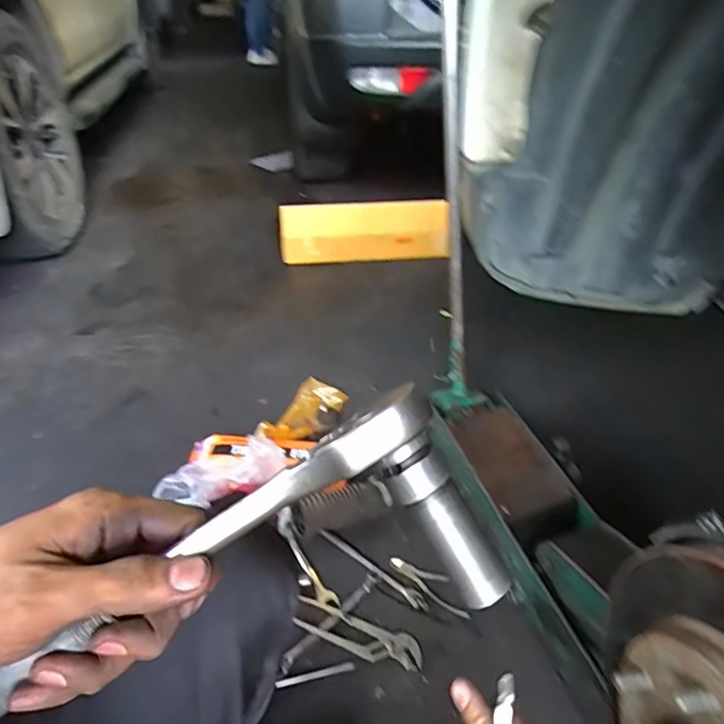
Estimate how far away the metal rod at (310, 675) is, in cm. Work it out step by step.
Edge pixels: (275, 685), (355, 665)
Actual size ~ 12.5 cm
Size in pixels = sqrt((355 - 275)**2 + (685 - 665)**2) = 82 px
Focal length ~ 520 px
Depth = focal length * actual size / size in pixels = 520 * 12.5 / 82 = 79.3 cm
